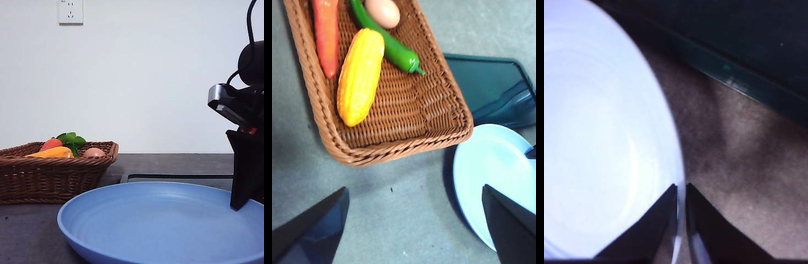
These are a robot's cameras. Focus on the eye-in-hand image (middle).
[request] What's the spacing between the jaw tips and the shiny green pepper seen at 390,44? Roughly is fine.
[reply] 0.30 m
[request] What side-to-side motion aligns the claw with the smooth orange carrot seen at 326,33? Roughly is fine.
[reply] left by 0.11 m
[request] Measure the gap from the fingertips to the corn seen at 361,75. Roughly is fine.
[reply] 0.21 m
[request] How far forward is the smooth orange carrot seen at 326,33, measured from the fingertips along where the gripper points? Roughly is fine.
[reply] 0.23 m
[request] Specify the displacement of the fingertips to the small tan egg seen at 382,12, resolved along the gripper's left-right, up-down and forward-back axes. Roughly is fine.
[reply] left by 0.05 m, then up by 0.11 m, then forward by 0.32 m
